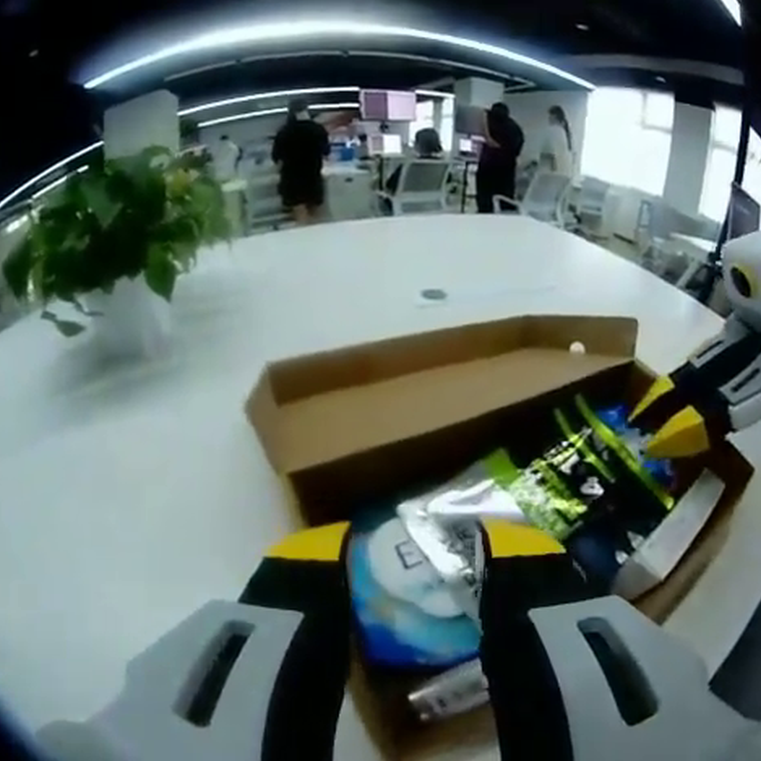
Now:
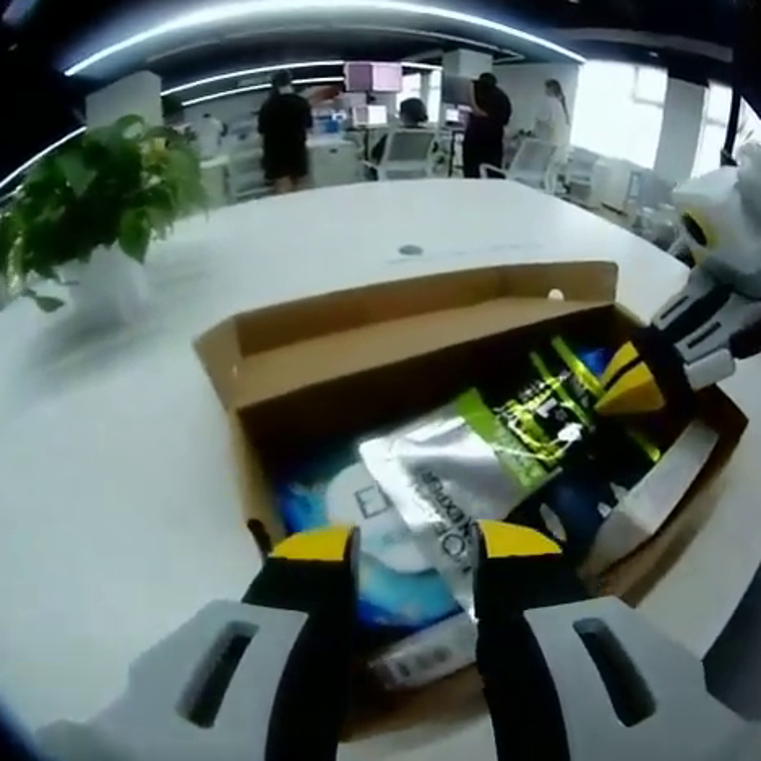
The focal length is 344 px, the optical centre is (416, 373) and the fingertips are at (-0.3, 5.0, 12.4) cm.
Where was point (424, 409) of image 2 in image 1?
[457, 468]
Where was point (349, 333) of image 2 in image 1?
[382, 384]
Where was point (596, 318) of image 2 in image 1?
[615, 375]
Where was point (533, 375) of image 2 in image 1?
[556, 433]
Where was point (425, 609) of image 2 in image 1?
[457, 648]
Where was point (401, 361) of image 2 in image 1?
[440, 428]
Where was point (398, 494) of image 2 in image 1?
[434, 548]
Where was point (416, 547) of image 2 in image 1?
[450, 595]
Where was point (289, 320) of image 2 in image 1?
[323, 371]
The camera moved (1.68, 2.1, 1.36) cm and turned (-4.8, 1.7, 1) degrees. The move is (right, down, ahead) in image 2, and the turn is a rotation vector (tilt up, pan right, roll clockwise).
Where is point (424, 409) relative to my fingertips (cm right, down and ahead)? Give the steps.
Match in image 1: (457, 468)
Lens distortion: too large to triangulate
Depth ≈ 20.9 cm
Right of the camera = (x - centre x) * depth / focal length = (424 - 416) * 20.9 / 344 = 0.5 cm
Down from the camera = (y - centre y) * depth / focal length = (409 - 373) * 20.9 / 344 = 2.2 cm
From the fingertips = (right, down, depth) - fingertips = (0.5, 2.2, 20.9) - (-0.3, 5.0, 12.4) = (0.8, -2.8, 8.5) cm
Between the fingers? no
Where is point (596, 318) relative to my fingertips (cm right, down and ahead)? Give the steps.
Match in image 1: (615, 375)
Lens distortion: too large to triangulate
Depth ≈ 24.8 cm
Right of the camera ≈ 14.5 cm
Down from the camera ≈ -4.4 cm
From the fingertips = (right, down, depth) - fingertips = (14.5, -4.4, 24.8) - (-0.3, 5.0, 12.4) = (14.8, -9.4, 12.4) cm
Between the fingers? no
